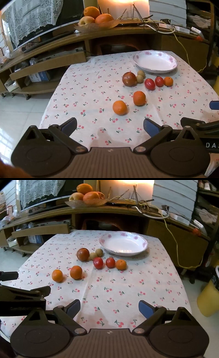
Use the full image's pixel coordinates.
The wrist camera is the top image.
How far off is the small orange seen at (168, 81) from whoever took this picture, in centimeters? roughly 27.2 centimeters
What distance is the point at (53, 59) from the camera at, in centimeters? roughly 46.6 centimeters
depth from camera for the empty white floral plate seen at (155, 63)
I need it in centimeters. roughly 38.2 centimeters
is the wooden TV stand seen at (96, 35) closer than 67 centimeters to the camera yep
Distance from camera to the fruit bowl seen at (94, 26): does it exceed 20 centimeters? yep
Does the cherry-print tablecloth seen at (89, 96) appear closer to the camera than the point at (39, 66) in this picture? yep
